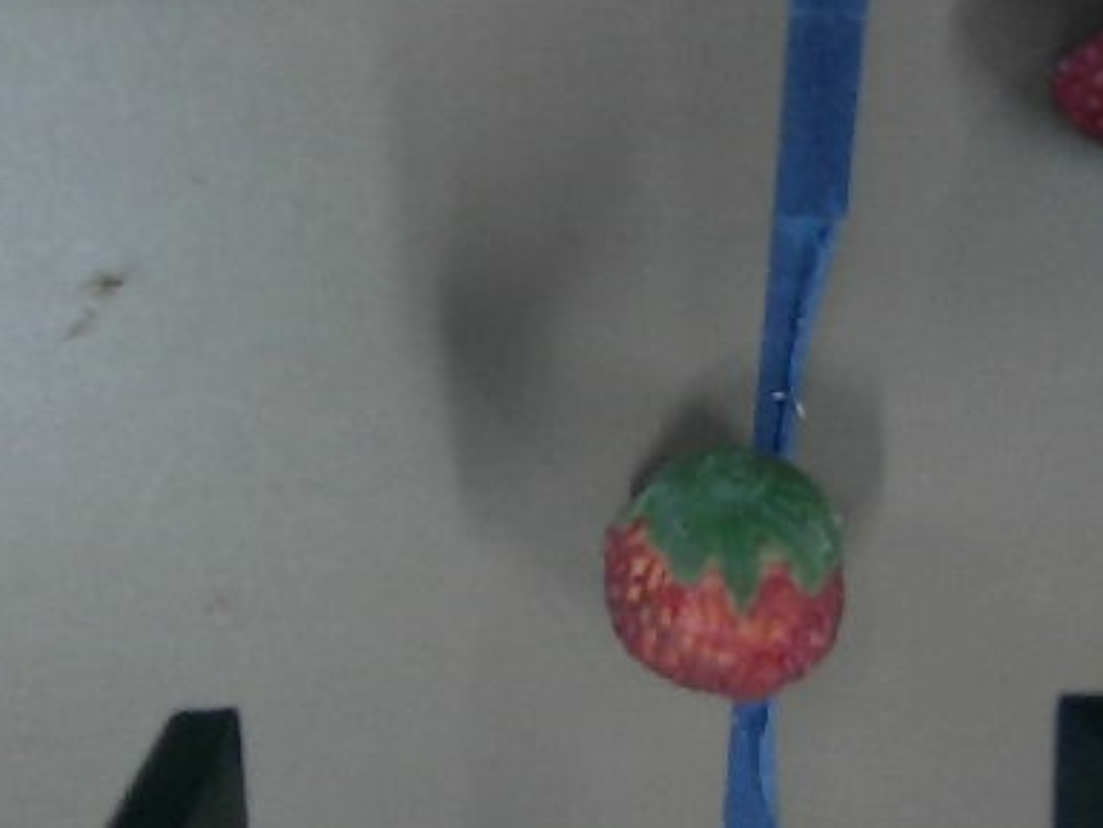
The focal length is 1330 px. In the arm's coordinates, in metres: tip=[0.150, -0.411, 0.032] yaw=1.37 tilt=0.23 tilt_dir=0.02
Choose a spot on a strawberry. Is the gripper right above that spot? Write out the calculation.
Strawberry: pixel (723, 551)
Spot straight below the gripper: (628, 664)
Offset right in the image ≈ 0.012 m
Offset up in the image ≈ 0.018 m
Image right, in the arm's axes = (cos(yaw), sin(yaw)) = (cos(1.37), sin(1.37)) = (0.199, 0.980)
Image up, in the arm's axes = (-sin(yaw), cos(yaw)) = (-0.980, 0.199)
Move = offset right · image right + offset up · image up = 0.012 · (0.199, 0.980) + 0.018 · (-0.980, 0.199) = (-0.015, 0.015) m
New position = tip + move = (0.150, -0.411) + (-0.015, 0.015) = (0.135, -0.396) m
Distance to move = √((-0.015)² + 0.015²) = 0.021 m
Lined up (within 0.02 m)? 0.021 ≥ 0.02, so no
